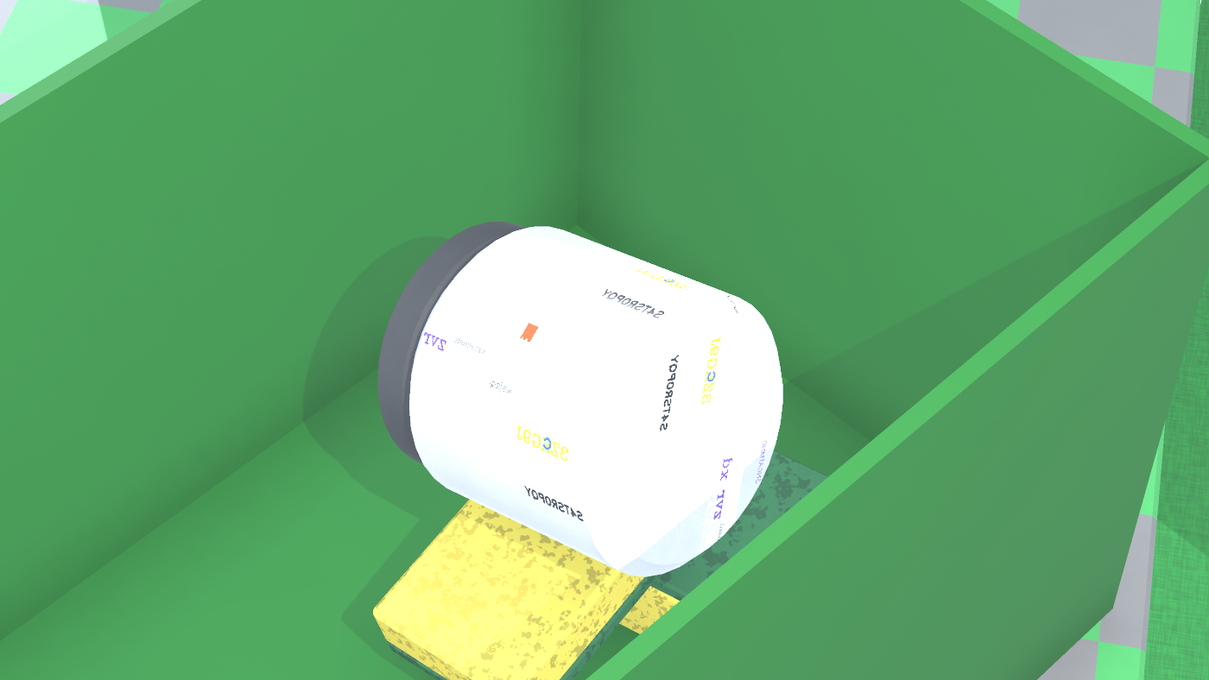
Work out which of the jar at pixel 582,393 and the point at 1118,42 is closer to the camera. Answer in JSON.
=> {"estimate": "jar at pixel 582,393"}
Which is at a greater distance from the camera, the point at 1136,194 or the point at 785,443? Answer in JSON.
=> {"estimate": "point at 785,443"}
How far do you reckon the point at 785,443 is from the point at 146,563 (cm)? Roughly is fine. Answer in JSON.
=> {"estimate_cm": 23}
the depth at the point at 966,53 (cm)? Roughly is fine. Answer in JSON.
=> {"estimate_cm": 83}
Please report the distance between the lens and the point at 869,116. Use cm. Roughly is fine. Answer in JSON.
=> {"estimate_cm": 88}
